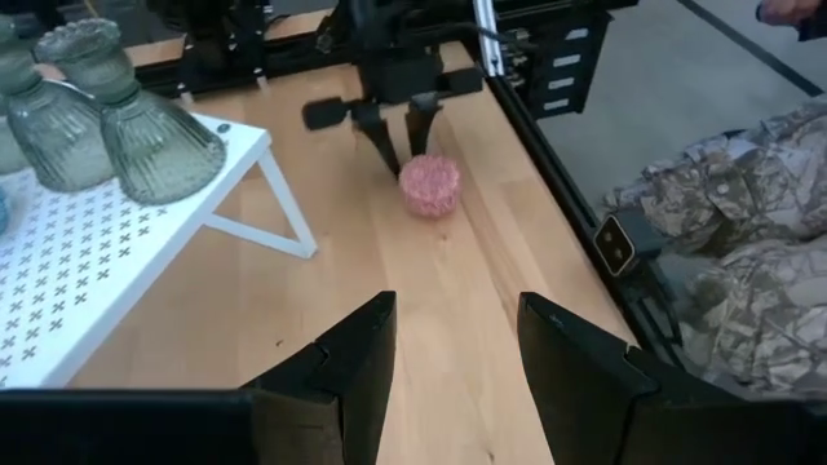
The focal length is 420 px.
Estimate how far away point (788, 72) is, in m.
1.840
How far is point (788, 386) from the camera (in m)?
0.322
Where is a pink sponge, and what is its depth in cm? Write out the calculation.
Location: (429, 176)
Edge pixels: (429, 155), (429, 217)
Apparent size = 217 - 155 = 62 px
True size ~ 6.6 cm
Distance from the camera = focal length * true size / apparent size = 420 * 6.6 / 62 = 44.7 cm
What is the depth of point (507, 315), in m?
0.369
